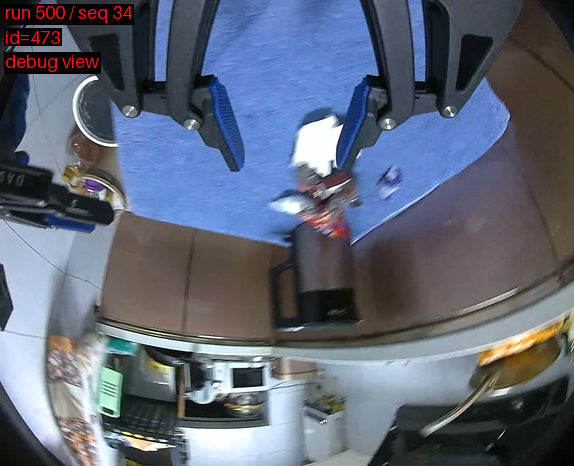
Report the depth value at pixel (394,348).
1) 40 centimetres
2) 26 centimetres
1)
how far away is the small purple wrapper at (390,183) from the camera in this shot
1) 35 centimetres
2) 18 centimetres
1)
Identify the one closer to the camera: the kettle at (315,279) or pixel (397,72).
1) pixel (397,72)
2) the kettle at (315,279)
1)
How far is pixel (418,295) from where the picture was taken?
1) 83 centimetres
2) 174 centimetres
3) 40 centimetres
3)
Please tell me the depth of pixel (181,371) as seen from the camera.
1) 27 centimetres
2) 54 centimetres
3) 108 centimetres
3)
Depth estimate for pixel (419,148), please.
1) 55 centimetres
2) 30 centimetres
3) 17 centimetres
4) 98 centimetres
2)
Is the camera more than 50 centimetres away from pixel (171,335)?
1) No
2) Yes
2)
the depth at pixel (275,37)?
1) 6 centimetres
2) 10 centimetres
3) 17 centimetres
3)
